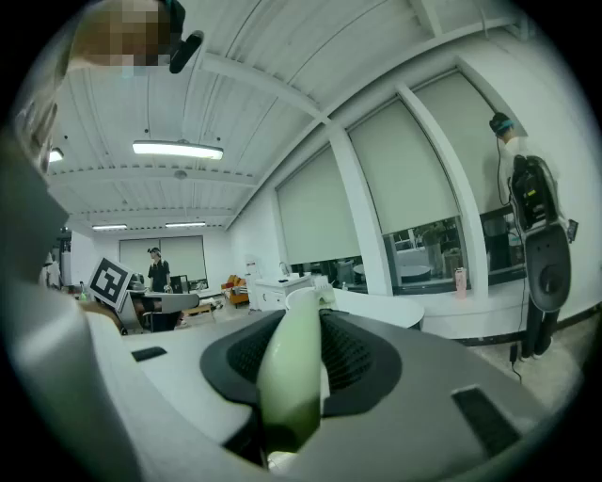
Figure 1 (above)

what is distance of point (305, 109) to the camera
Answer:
~1.31m
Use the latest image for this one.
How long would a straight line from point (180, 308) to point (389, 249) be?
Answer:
~1.83m
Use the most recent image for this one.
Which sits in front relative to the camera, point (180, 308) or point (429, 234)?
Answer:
Point (180, 308)
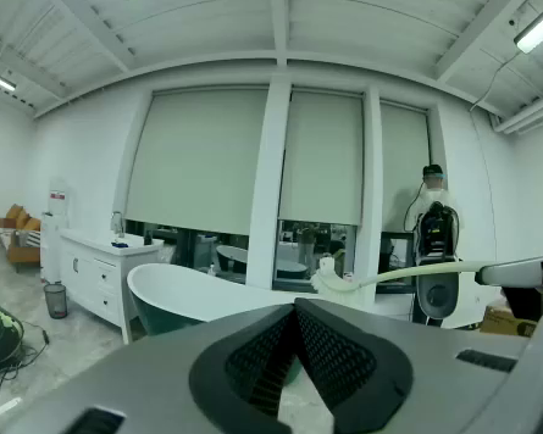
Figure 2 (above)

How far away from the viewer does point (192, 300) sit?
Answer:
~1.38m
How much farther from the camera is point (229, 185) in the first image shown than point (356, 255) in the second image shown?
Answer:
1.28m
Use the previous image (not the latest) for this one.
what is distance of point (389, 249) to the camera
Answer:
~1.52m
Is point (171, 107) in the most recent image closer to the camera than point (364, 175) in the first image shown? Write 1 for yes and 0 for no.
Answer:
0
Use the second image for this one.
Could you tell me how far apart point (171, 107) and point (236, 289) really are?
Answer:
~2.09m
